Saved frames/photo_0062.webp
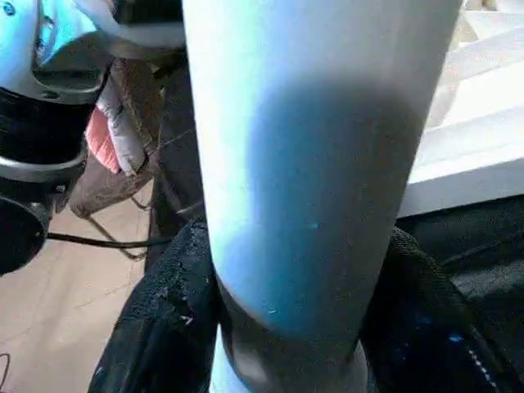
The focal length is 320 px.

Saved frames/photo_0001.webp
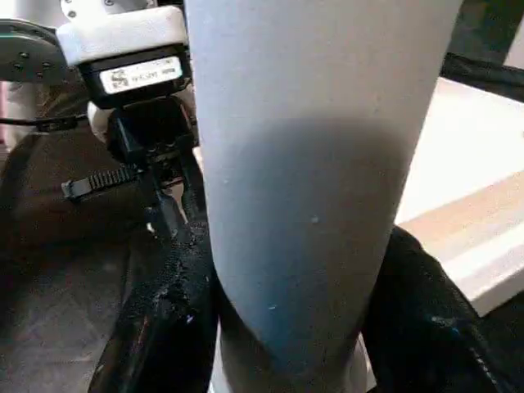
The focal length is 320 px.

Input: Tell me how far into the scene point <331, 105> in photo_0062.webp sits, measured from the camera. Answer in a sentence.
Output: The camera sees point <331, 105> in photo_0062.webp at a depth of 0.047 m.
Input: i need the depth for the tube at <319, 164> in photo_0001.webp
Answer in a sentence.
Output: In camera coordinates, the tube at <319, 164> in photo_0001.webp has a depth of 0.050 m.
